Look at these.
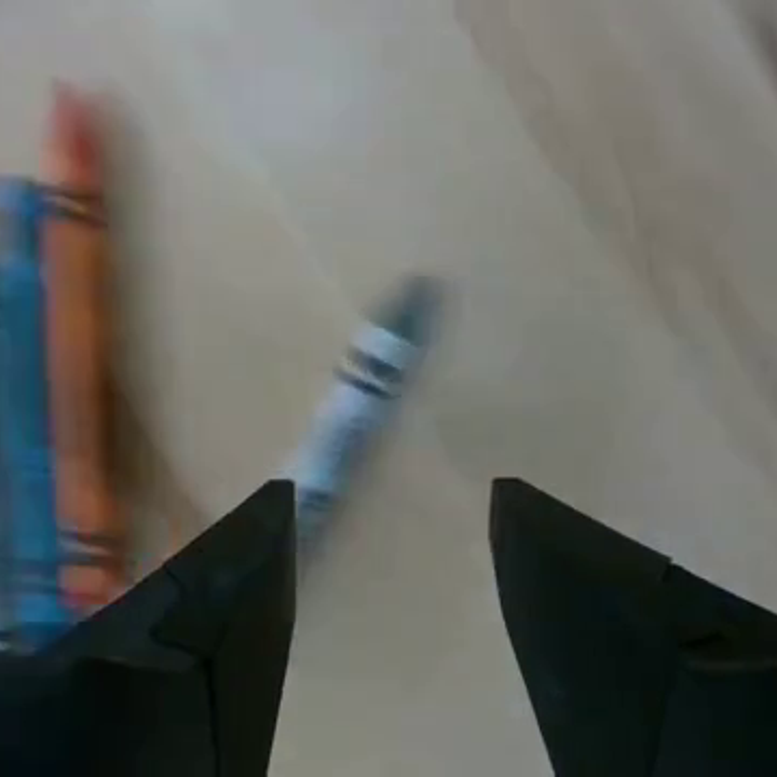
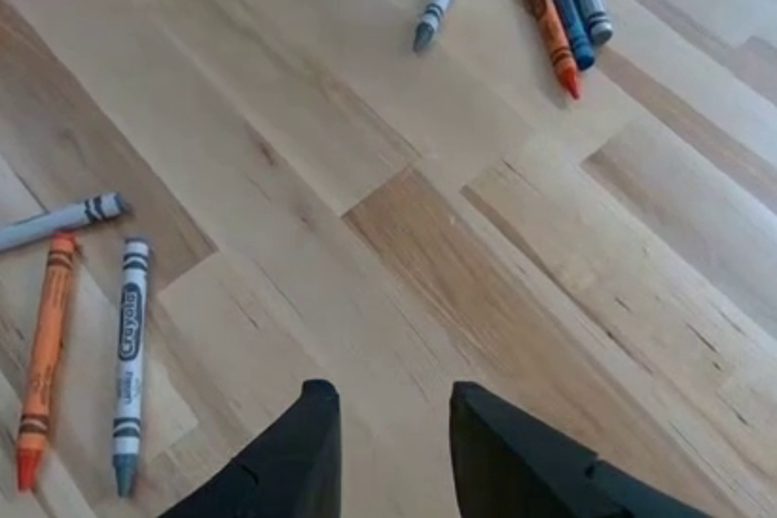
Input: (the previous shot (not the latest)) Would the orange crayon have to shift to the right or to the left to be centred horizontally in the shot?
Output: right
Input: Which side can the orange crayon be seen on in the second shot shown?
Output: left
